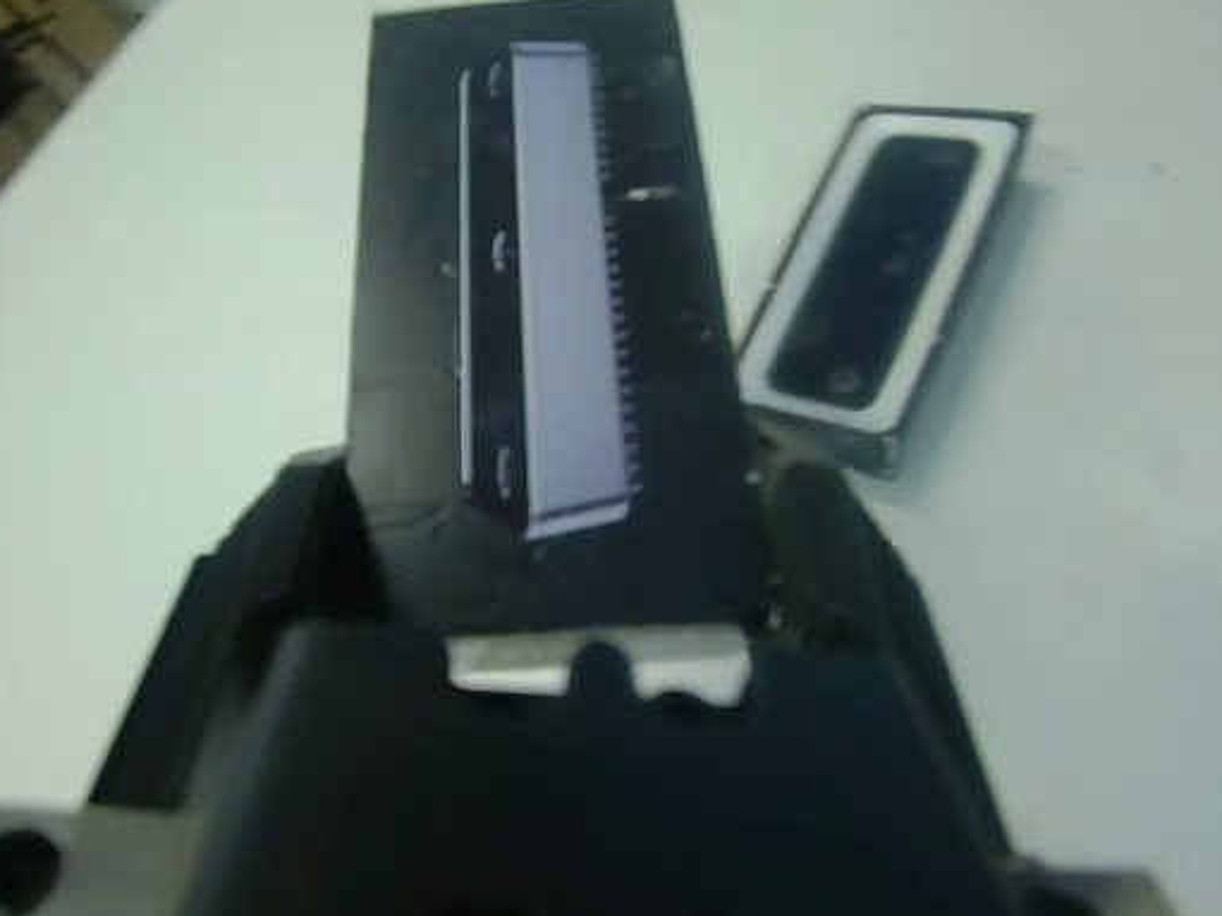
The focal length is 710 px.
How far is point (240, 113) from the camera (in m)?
0.40
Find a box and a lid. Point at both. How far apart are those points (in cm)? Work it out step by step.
Box: pixel (883, 269), depth ≈ 18.9 cm
Lid: pixel (541, 340), depth ≈ 10.3 cm
Difference across the image ≈ 10.0 cm
Depth difference = 18.9 − 10.3 = 8.6 cm
Distance = √(difference across the image² + depth difference²) = √(10.0² + 8.6²) = 13.2 cm
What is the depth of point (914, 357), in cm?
17.6
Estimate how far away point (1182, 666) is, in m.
0.15
